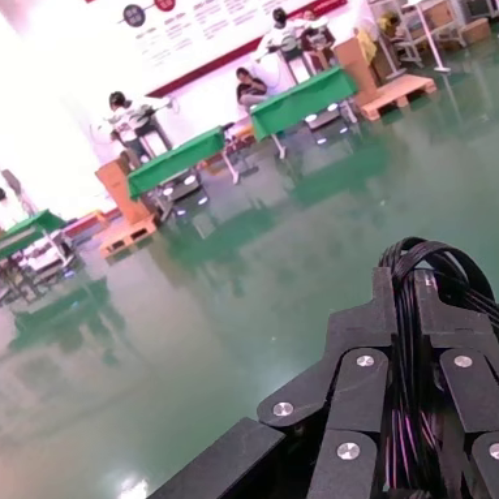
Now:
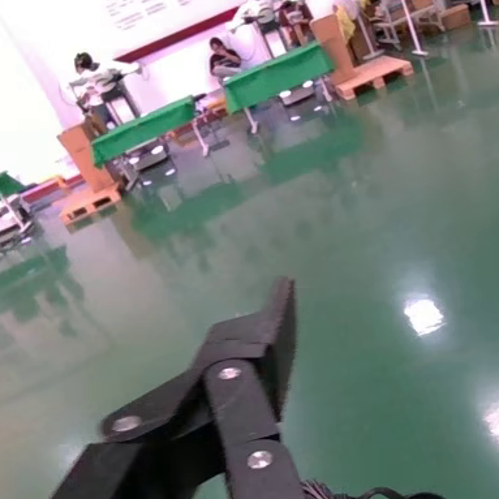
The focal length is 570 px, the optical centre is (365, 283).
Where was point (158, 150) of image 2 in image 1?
[190, 180]
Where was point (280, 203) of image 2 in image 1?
[311, 226]
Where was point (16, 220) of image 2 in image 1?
[59, 255]
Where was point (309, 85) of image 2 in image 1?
[334, 108]
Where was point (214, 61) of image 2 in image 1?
[241, 91]
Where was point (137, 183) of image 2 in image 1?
[171, 213]
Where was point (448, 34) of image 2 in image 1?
[470, 49]
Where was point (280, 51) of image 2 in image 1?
[304, 77]
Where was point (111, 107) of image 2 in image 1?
[144, 141]
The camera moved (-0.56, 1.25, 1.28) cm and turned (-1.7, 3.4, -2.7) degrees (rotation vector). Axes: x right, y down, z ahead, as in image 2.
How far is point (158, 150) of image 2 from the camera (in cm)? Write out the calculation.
Same point in image 1: (190, 180)
Lens distortion: small
With the camera's turn undone = (190, 180) rotated by (1.7, -3.4, 2.7) degrees = (157, 151)
Parallax in x = 157 − 158 = -1 px, too small to triangulate
Depth by eye ≈ 660.3 cm
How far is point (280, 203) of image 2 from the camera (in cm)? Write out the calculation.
Same point in image 1: (311, 226)
Lens distortion: small
With the camera's turn undone = (311, 226) rotated by (1.7, -3.4, 2.7) degrees = (280, 205)
Parallax in y = 205 − 203 = 2 px, too small to triangulate
Depth by eye ≈ 393.2 cm
